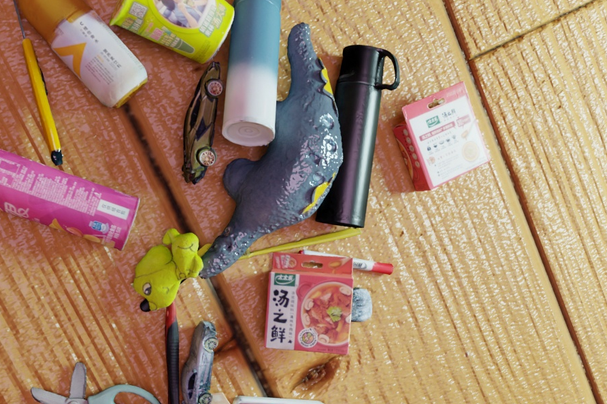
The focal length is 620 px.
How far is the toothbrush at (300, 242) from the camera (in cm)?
86.2
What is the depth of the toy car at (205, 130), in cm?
78.8
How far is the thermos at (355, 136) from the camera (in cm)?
85.0
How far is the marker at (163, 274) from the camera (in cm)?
81.0
